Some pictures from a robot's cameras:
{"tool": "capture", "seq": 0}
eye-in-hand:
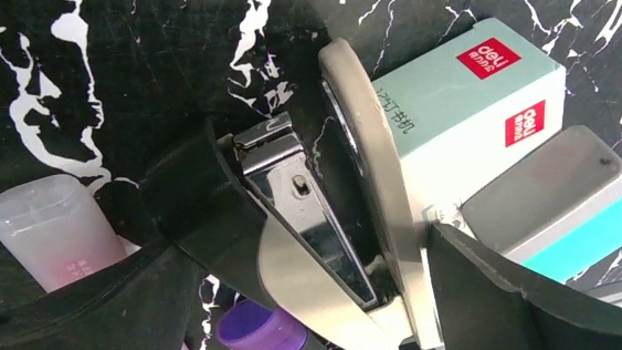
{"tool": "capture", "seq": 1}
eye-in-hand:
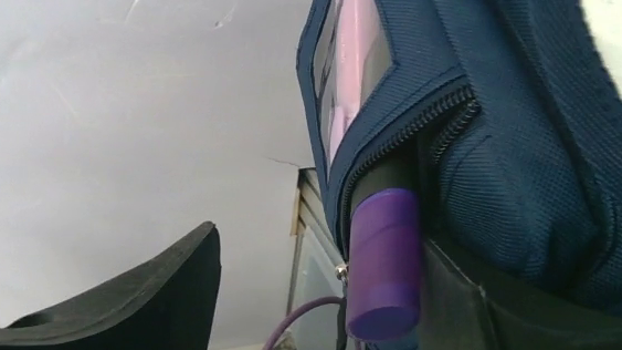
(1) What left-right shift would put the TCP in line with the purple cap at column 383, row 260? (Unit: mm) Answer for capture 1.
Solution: 23 mm right
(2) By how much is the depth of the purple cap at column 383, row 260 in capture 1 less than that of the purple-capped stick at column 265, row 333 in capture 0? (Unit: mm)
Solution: 63 mm
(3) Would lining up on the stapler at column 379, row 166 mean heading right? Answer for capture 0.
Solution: Yep
